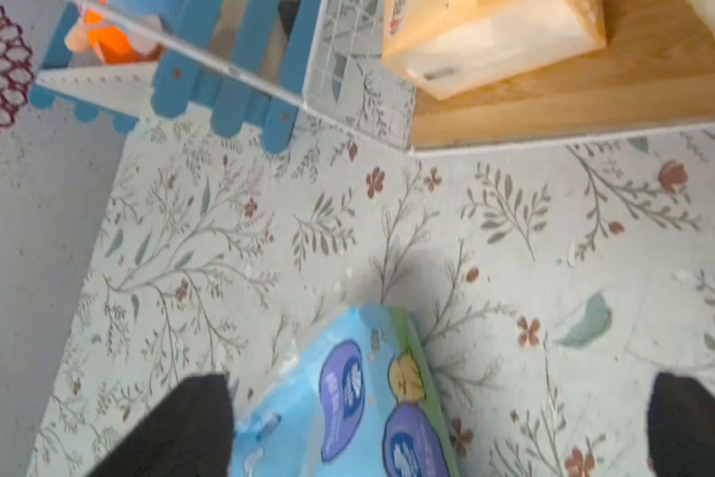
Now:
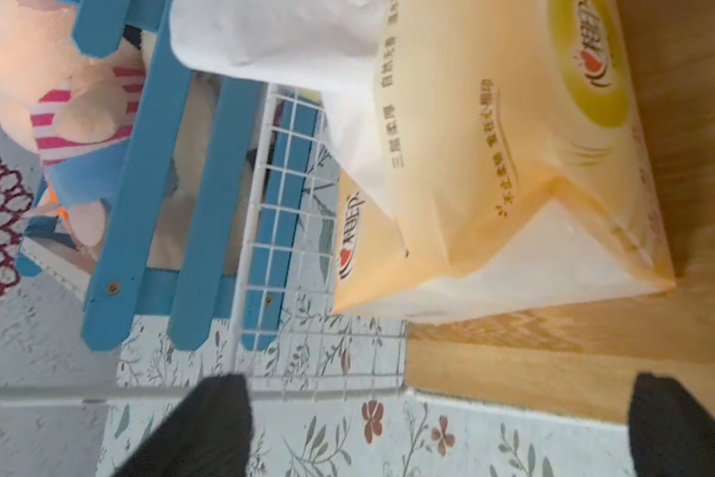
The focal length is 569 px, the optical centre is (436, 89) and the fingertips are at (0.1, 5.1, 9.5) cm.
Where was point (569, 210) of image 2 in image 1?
out of view
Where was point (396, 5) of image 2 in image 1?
out of view
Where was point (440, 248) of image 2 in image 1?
[471, 0]
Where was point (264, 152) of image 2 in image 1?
[290, 6]
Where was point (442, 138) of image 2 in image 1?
out of view
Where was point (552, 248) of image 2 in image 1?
[538, 8]
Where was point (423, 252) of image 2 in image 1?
[458, 4]
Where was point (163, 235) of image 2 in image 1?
[210, 52]
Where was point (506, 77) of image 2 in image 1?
out of view
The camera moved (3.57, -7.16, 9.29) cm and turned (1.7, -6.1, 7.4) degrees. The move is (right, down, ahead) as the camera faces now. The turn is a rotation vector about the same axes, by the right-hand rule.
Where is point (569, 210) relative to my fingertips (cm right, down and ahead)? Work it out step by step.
In image 1: out of view, so can't triangulate
Depth ~ 14.2 cm
Right of the camera ~ 3.3 cm
Down from the camera ~ 2.8 cm
Offset = (right, down, depth) - fingertips = (3.3, 2.8, 14.2) - (0.1, 5.1, 9.5) = (3.2, -2.3, 4.7) cm
Between the fingers? no
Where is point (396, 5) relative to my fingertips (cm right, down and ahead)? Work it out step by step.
In image 1: out of view, so can't triangulate
Depth ~ 17.6 cm
Right of the camera ~ -1.2 cm
Down from the camera ~ -2.4 cm
Offset = (right, down, depth) - fingertips = (-1.2, -2.4, 17.6) - (0.1, 5.1, 9.5) = (-1.3, -7.5, 8.1) cm
Between the fingers? no
